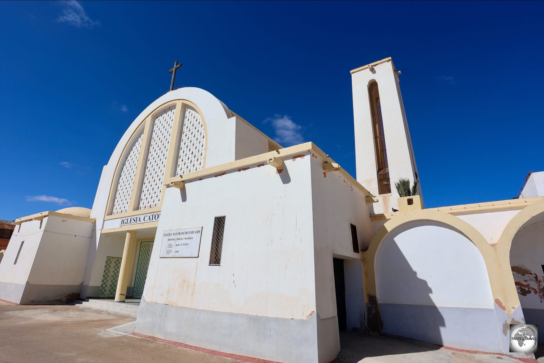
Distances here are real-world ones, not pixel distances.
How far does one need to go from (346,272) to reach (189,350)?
395 cm

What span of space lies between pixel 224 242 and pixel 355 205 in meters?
3.54

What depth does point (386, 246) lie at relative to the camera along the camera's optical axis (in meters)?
7.16

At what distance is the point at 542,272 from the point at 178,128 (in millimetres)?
11635

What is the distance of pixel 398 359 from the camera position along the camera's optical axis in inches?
194

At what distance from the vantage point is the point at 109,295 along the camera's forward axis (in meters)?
12.3

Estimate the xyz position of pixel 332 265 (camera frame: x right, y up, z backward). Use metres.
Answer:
(1.16, -1.61, -5.46)

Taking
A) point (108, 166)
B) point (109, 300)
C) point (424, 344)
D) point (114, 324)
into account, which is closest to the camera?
point (424, 344)

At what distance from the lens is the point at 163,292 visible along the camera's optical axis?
6727mm

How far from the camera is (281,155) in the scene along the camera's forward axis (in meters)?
5.86

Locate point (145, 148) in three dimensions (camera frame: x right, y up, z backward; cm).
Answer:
(-536, 138, -1204)

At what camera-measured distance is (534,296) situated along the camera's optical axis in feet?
21.8

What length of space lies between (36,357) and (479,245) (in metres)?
8.60

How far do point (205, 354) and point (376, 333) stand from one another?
3.85 m

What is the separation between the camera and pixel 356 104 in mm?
13781

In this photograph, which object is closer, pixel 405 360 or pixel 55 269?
pixel 405 360

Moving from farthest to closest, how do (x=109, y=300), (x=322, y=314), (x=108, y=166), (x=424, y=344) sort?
(x=108, y=166) → (x=109, y=300) → (x=424, y=344) → (x=322, y=314)

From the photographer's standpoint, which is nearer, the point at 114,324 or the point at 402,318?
the point at 402,318

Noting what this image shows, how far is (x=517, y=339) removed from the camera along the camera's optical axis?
531 centimetres

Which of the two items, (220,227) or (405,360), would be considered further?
(220,227)

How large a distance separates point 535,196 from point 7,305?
73.6 ft

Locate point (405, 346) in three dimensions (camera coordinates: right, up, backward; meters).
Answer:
(2.69, -3.33, -5.71)

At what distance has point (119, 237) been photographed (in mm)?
12727
